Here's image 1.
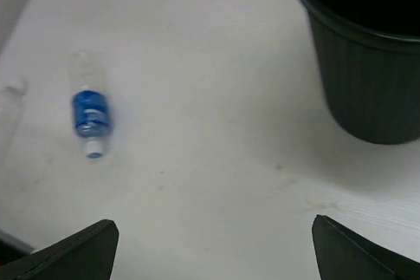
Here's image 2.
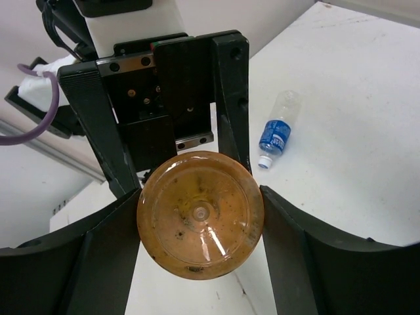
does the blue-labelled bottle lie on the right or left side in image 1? Left.
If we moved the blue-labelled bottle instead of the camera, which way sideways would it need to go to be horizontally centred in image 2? Left.
